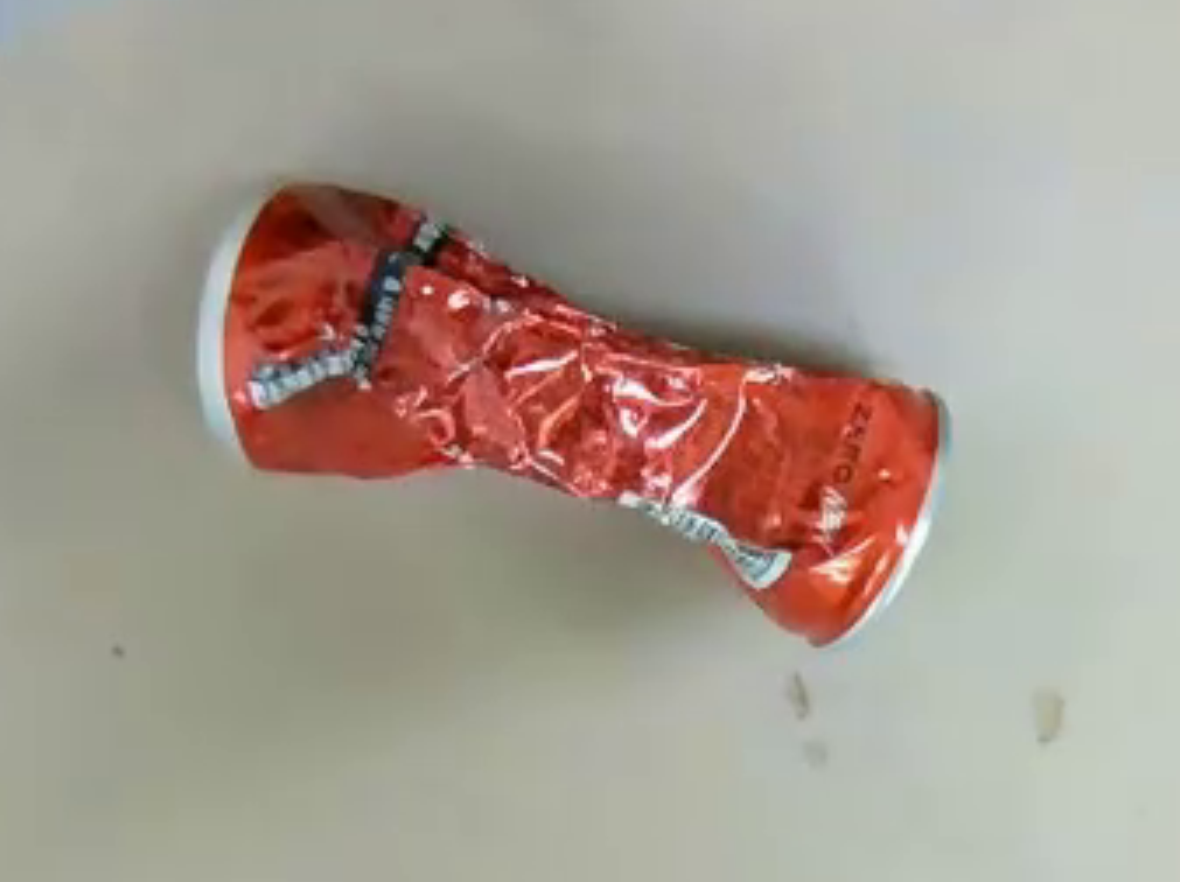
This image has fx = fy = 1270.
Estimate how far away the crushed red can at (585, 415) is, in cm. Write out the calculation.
Actual size ≈ 12.5 cm
Edge pixels: (206, 296), (931, 524)
Size in pixels = √((931 − 206)² + (524 − 296)²) = 760 px
Distance = focal length × actual size ÷ size in pixels = 1270 × 12.5 ÷ 760 = 20.9 cm
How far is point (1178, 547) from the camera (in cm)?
27.0
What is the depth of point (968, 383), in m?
0.254
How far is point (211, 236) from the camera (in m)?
0.230
